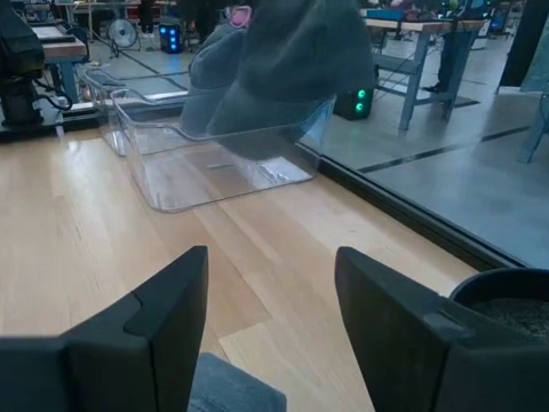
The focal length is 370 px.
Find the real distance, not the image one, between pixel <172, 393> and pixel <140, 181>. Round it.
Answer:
40 centimeters
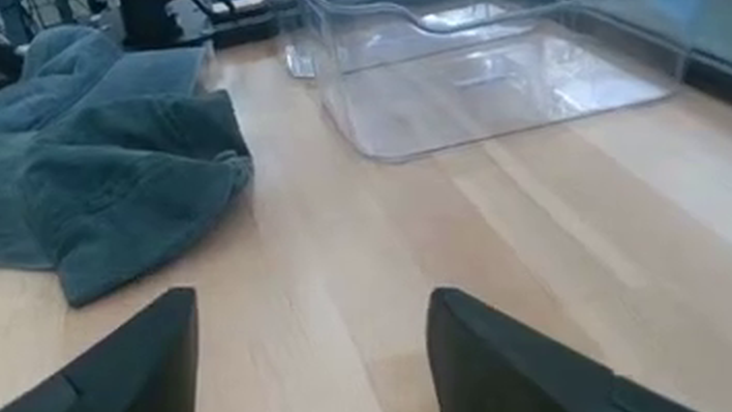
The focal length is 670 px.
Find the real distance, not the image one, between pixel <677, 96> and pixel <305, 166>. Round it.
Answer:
26 centimeters
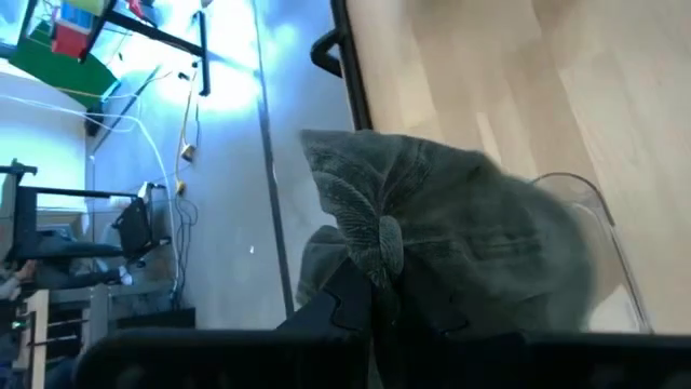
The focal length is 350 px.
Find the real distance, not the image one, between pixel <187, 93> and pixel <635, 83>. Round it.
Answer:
292 centimeters
